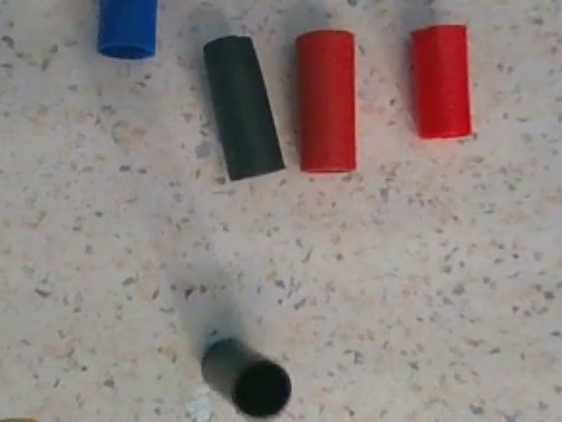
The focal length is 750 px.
Does the black cap near (248, 378) appear deeper in the image than pixel (522, 154)?
No
What is the depth value of pixel (380, 373)?
Around 22 cm
Could you check if pixel (8, 334) is closer to the camera than 7.7 cm?
No
distance camera pixel (417, 137)
Around 23 cm
Distance of pixel (246, 296) from the lens?
Around 21 cm
How far is pixel (58, 33) from me, looking through this camera?
Around 20 cm
